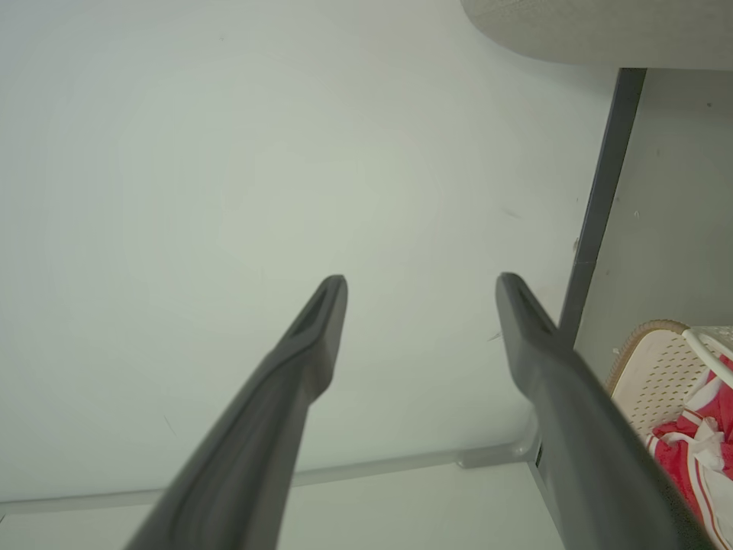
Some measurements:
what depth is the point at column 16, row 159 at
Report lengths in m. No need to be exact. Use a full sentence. In this image, the depth of the point at column 16, row 159 is roughly 0.50 m.
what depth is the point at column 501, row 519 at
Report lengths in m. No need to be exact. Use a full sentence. In this image, the depth of the point at column 501, row 519 is roughly 0.74 m.
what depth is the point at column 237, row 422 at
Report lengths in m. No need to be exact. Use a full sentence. In this image, the depth of the point at column 237, row 422 is roughly 0.07 m.
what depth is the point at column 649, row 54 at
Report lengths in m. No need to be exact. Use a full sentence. In this image, the depth of the point at column 649, row 54 is roughly 0.22 m.
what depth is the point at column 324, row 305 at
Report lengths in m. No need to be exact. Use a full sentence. In this image, the depth of the point at column 324, row 305 is roughly 0.10 m.
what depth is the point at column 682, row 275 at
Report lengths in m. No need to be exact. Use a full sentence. In this image, the depth of the point at column 682, row 275 is roughly 0.48 m.
